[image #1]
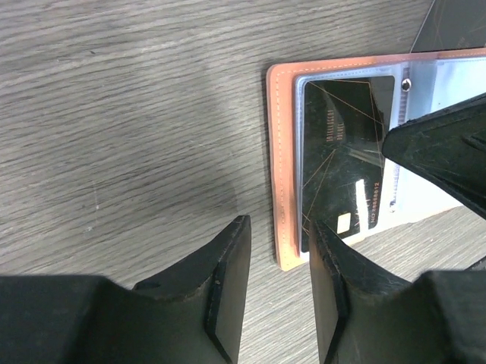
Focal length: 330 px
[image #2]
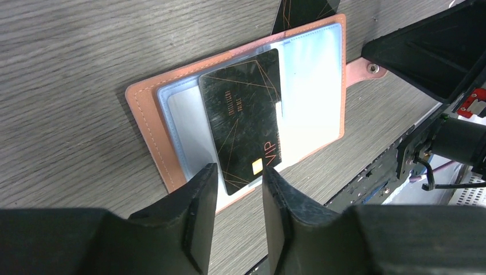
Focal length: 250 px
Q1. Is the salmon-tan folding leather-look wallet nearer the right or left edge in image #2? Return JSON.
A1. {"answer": "left"}

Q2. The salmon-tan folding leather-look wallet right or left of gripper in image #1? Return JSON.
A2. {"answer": "right"}

